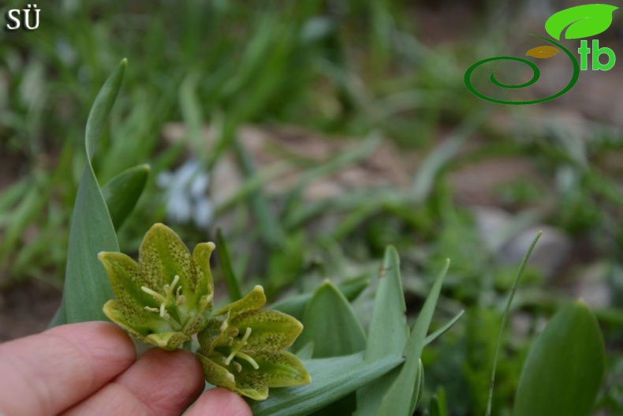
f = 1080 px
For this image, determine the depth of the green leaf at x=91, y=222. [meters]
0.235
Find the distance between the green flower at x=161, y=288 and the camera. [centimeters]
23.2
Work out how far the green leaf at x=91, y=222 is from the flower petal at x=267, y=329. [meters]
0.045
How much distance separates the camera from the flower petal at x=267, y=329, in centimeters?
23.1
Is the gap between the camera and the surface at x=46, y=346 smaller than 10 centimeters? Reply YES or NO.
NO
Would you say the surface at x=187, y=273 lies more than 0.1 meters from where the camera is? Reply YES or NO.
YES
